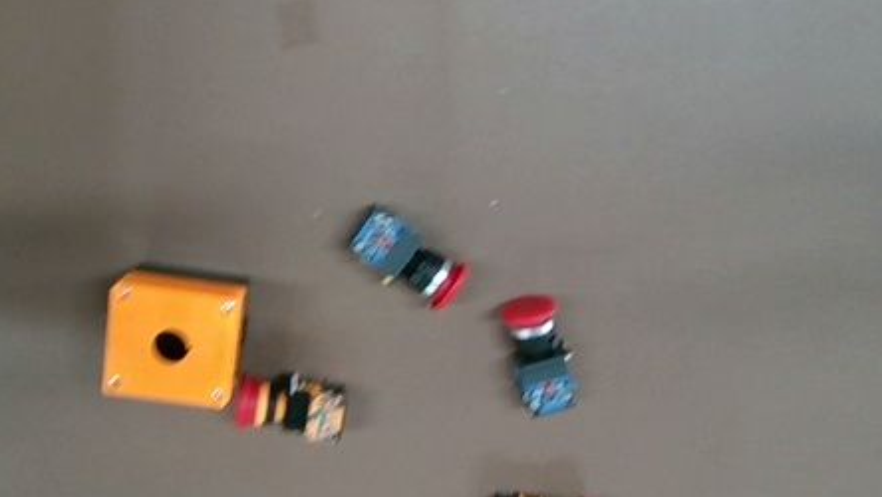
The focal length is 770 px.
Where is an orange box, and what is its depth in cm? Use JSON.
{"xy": [173, 327], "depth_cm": 46.8}
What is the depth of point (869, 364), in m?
0.560
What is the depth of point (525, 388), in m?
0.525
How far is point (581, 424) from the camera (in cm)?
56.0
